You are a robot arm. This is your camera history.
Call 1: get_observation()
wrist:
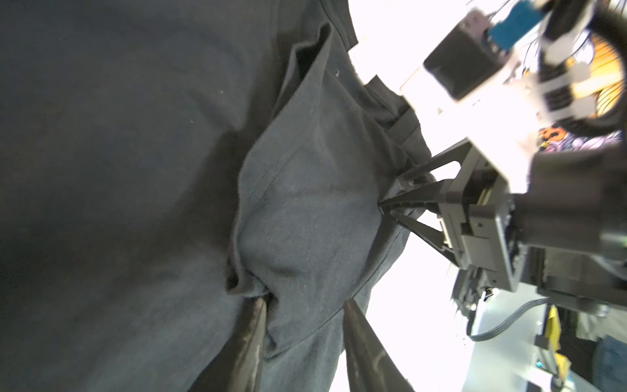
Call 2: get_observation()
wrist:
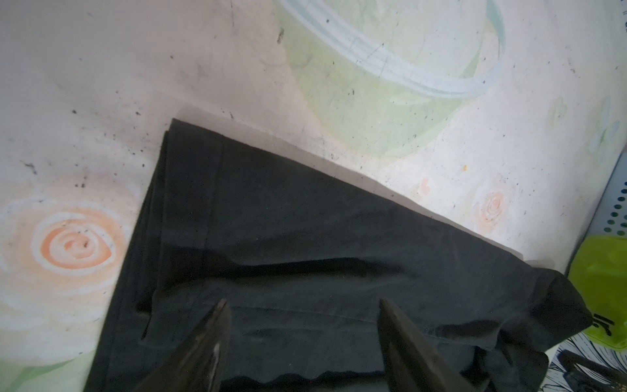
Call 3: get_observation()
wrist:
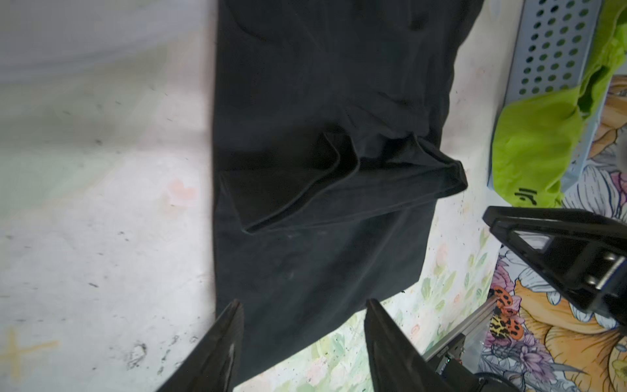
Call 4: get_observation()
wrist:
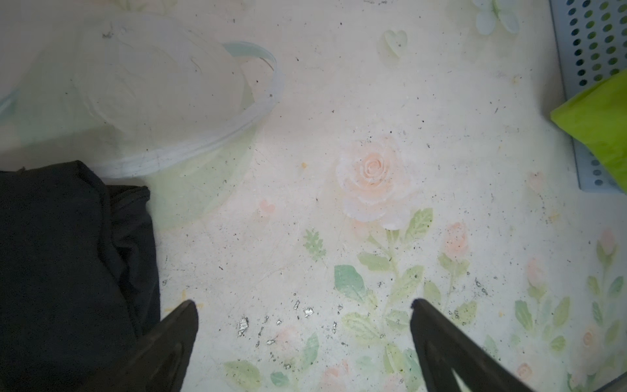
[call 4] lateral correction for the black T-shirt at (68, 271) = left
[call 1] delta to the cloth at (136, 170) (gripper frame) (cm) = 9 to the left, 4 up and 5 forward
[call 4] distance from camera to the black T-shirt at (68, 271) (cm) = 16
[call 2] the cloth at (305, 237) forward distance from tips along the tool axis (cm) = 6
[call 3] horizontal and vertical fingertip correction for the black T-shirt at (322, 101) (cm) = 2 to the right and 7 up
